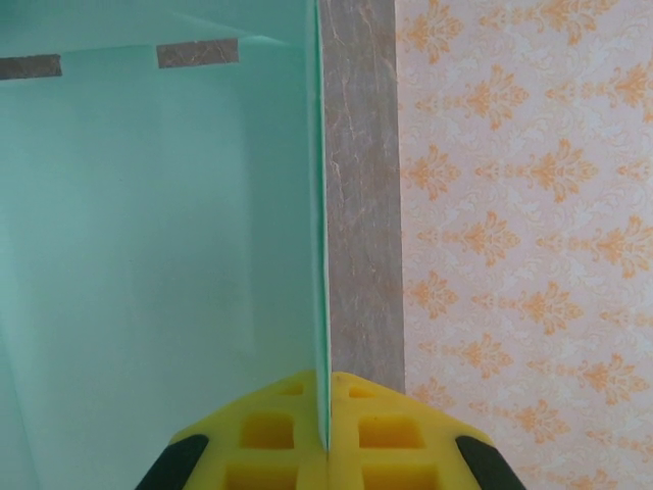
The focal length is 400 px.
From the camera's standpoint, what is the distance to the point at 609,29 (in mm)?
338

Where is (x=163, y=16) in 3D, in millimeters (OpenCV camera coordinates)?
(-71, -96, 168)

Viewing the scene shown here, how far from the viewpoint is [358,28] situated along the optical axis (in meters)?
0.330

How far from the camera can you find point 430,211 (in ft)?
1.473

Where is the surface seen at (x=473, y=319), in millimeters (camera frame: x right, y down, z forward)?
(165, 89, 459)

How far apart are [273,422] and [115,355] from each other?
4.91 inches

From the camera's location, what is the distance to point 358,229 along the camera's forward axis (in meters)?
0.357

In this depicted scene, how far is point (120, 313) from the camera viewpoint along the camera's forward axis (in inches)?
6.49

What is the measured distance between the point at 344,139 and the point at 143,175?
18.7cm

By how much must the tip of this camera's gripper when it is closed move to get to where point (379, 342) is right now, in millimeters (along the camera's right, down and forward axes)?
(51, 72, 330)

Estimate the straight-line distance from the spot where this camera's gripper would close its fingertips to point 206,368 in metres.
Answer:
0.111

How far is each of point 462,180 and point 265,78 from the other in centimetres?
29.2

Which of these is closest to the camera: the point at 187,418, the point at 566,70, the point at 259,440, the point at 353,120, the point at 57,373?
the point at 259,440

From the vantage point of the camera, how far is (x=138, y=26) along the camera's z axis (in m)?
0.161

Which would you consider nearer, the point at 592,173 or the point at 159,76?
the point at 159,76

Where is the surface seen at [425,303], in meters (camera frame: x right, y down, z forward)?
(0.115, 0.075, 0.481)

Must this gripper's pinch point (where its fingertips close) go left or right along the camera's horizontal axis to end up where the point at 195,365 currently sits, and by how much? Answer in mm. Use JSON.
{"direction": "left", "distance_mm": 63}

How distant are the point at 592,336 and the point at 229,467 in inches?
17.91

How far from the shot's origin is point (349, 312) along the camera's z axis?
1.150ft

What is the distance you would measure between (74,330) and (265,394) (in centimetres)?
12.0

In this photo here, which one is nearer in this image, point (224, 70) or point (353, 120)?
point (224, 70)

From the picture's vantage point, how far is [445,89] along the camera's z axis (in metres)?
0.409

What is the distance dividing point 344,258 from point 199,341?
0.561ft

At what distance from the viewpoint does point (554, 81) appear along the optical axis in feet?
1.197

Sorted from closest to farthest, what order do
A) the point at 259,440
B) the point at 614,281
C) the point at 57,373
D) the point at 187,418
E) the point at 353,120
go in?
1. the point at 259,440
2. the point at 57,373
3. the point at 187,418
4. the point at 353,120
5. the point at 614,281

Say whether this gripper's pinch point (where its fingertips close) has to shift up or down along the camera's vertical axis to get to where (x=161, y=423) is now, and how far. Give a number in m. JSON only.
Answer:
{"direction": "down", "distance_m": 0.046}

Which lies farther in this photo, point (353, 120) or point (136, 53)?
point (353, 120)
